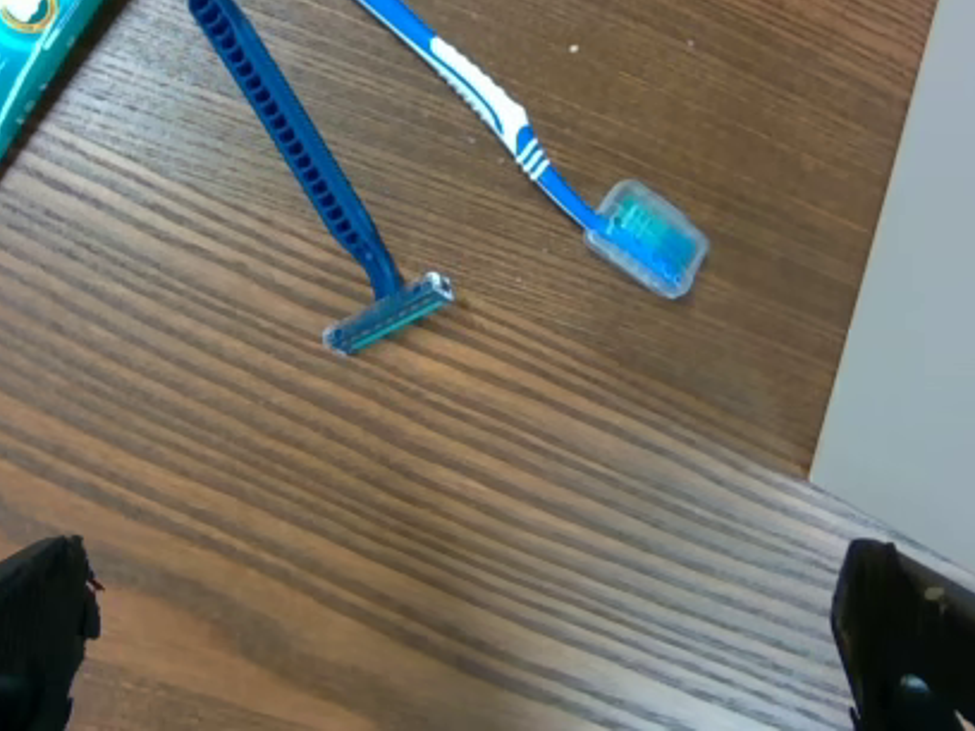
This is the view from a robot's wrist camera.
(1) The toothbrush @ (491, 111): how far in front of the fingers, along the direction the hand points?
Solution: Roughly 6.5 in ahead of the tips.
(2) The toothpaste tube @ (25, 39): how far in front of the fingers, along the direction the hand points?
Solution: Roughly 5.9 in ahead of the tips.
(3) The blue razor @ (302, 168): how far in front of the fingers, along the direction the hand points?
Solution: Roughly 6.0 in ahead of the tips.
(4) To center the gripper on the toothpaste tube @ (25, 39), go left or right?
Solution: Looks like left.
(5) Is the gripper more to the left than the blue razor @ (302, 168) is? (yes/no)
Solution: No
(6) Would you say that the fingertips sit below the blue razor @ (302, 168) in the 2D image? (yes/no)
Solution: Yes.
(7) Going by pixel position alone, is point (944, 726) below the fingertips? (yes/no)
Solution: Yes.
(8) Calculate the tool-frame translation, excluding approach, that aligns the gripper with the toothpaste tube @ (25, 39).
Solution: Move the gripper 4.8 in left and 1.7 in up.
